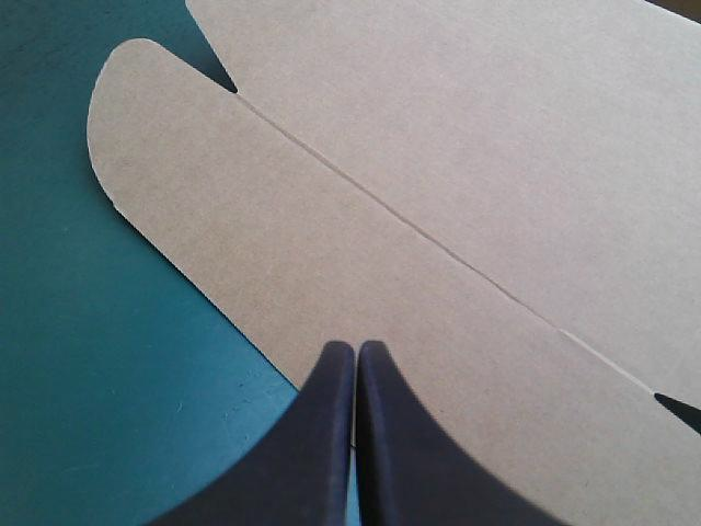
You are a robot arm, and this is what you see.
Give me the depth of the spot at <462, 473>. 7.1 centimeters
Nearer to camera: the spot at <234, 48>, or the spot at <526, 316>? The spot at <526, 316>
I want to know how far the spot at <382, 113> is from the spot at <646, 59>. 16.6 centimeters
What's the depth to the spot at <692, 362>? 25.6 centimeters
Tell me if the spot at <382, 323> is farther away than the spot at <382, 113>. No
